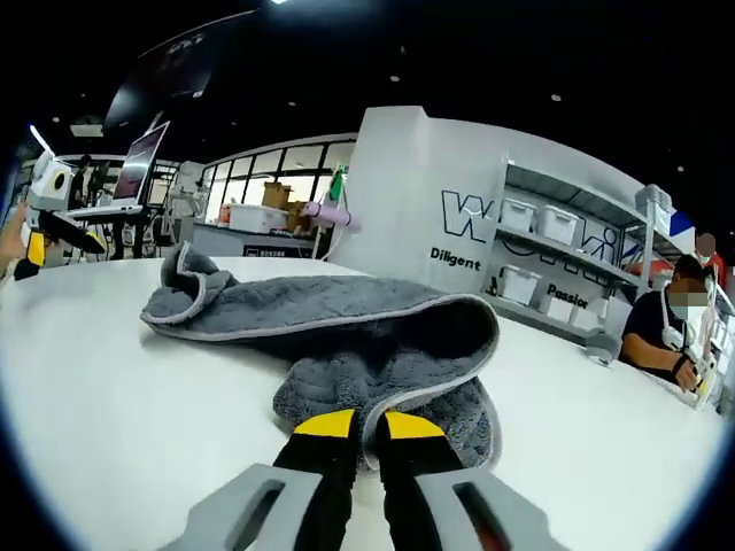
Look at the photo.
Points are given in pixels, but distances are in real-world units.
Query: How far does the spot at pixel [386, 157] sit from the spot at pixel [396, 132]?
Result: ~0.38 meters
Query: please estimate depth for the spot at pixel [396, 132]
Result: Roughly 2.50 meters.
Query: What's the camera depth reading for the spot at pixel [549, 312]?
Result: It's roughly 1.67 meters from the lens.
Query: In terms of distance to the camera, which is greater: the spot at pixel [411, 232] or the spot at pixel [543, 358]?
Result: It would be the spot at pixel [411, 232].
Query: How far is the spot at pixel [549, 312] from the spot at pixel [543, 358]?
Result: ~1.76 meters
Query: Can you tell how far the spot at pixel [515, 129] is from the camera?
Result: Close to 2.00 meters.
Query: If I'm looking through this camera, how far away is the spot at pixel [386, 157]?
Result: Estimated at 2.61 meters.
